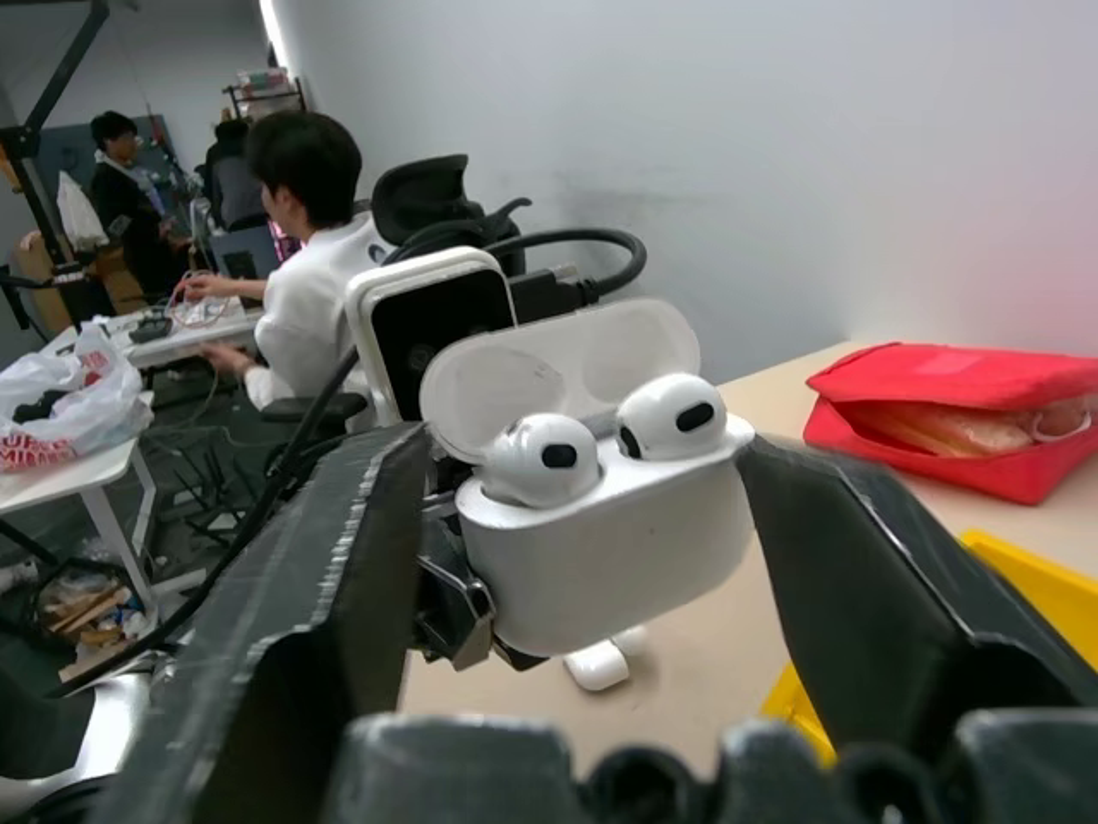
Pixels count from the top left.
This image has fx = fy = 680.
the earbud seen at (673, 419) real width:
0.019 m
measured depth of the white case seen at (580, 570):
0.116 m
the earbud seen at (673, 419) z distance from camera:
0.114 m
